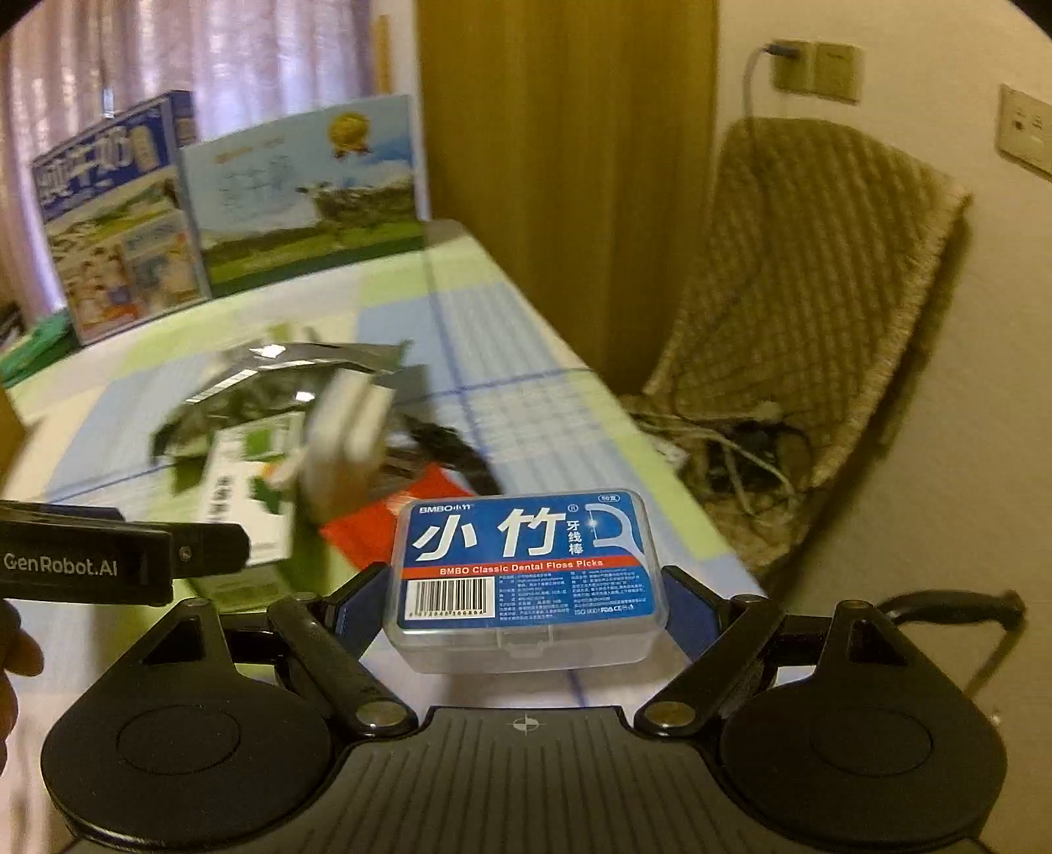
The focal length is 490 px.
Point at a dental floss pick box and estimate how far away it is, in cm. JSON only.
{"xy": [523, 579], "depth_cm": 12.1}
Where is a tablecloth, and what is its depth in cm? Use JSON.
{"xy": [461, 316], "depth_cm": 41.6}
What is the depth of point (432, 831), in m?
0.038
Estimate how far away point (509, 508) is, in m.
0.139
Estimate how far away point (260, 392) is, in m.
0.270
